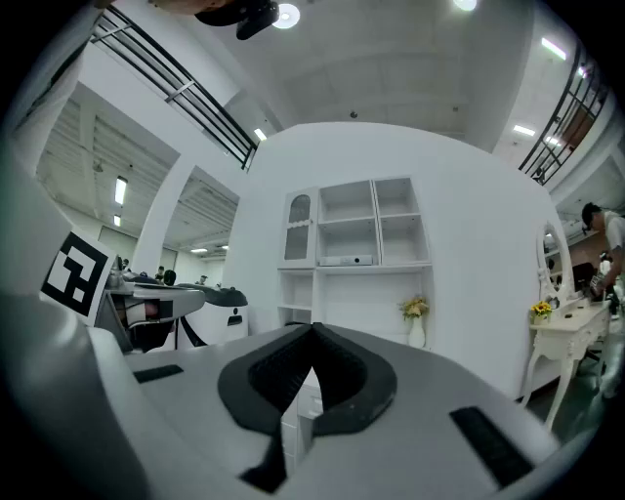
Q: What distance separates the point at <329, 282> from the camera? Round it.
A: About 1.1 m from the camera.
Q: Which is the more distant of the point at <400, 143> and the point at <284, 262>?
A: The point at <400, 143>, by depth.
Q: Guess how far the point at <275, 200> is from the lens. Round it.
A: About 1.6 m.
Q: Which one is farther, camera-wise: the point at <302, 147> or the point at <409, 144>?
A: The point at <302, 147>, it's more distant.
Q: what depth is the point at <426, 143> at
Round it.
A: Somewhere near 1.1 m.
